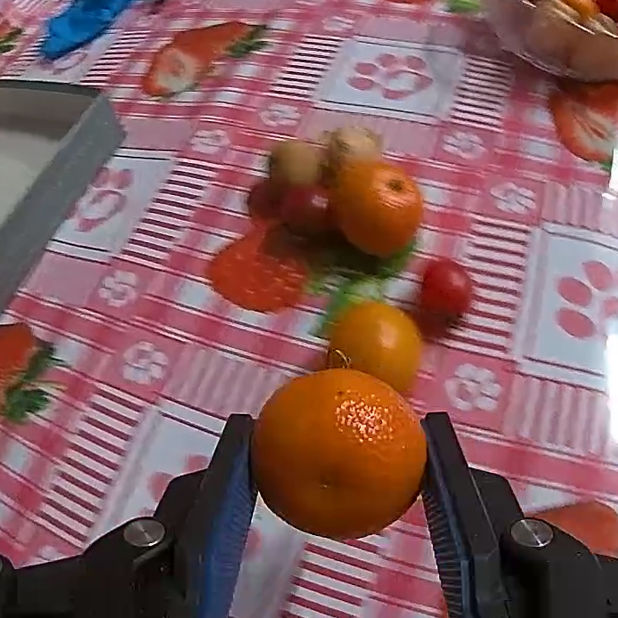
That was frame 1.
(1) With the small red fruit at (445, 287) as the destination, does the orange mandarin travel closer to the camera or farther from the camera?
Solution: Farther
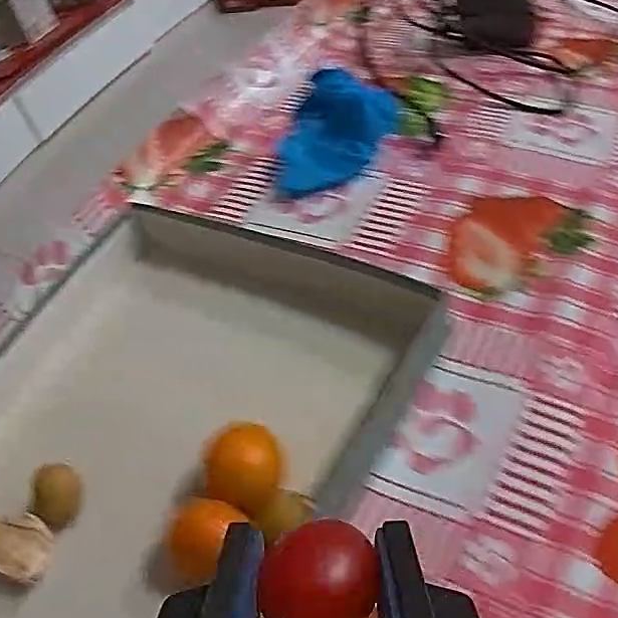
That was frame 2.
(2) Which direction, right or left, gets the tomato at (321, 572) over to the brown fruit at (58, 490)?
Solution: Left
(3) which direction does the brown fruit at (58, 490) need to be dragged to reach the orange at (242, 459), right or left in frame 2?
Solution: Right
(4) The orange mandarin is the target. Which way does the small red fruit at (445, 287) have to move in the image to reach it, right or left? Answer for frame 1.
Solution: Left
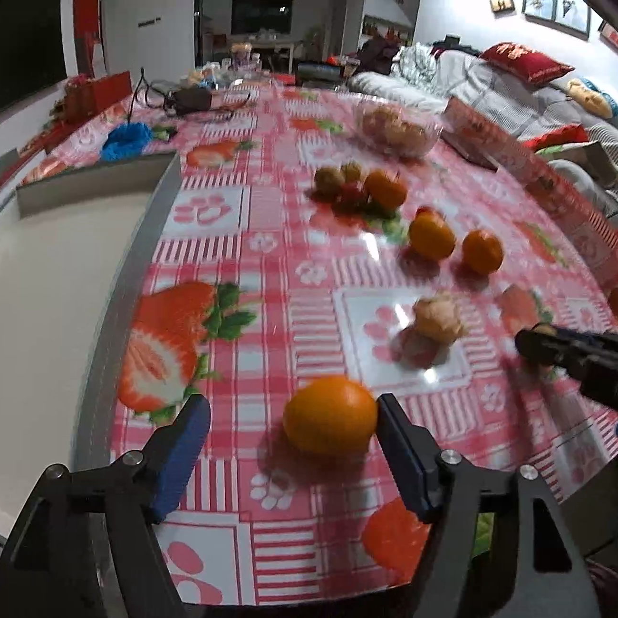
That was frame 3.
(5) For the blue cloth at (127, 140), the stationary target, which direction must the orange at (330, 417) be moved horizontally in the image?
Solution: Left
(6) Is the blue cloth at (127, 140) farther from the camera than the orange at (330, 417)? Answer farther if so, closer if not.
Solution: Farther
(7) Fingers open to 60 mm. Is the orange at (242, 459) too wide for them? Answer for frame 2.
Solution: No
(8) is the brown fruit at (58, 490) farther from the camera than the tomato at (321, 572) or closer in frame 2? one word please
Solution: Farther
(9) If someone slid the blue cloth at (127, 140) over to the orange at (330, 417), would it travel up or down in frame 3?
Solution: Down
